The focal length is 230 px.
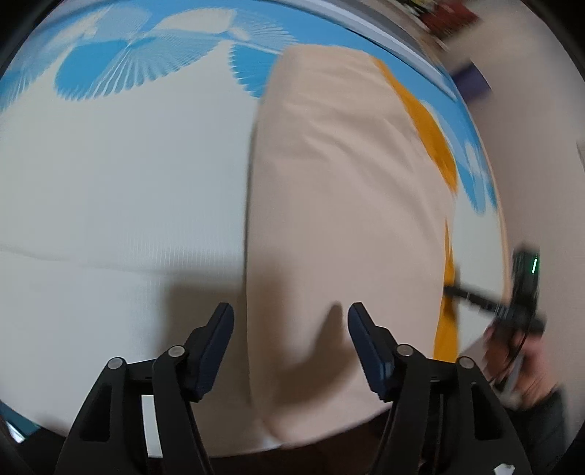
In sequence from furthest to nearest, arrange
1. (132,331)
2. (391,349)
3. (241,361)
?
1. (241,361)
2. (132,331)
3. (391,349)

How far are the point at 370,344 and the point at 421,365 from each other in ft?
0.079

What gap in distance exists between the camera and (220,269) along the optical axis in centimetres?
18.6

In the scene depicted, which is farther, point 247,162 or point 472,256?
point 472,256

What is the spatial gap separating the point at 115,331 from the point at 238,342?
11.2cm

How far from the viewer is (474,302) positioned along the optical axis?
0.722 feet

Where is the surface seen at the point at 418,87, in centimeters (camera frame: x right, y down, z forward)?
(38.7, -48.8, 47.0)

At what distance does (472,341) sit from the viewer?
16.18 inches

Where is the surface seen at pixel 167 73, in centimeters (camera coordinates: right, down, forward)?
(-14.0, -19.7, 16.8)

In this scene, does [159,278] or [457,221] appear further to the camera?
[457,221]

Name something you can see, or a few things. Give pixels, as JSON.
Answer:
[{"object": "orange strip", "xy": [435, 146]}]

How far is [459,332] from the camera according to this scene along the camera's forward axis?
15.16 inches

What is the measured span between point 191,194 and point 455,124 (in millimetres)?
873

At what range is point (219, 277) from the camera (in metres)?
0.185

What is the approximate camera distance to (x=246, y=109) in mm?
210

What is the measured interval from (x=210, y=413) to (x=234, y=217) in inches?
7.44

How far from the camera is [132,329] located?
143 millimetres

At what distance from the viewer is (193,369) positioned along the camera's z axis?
0.215ft
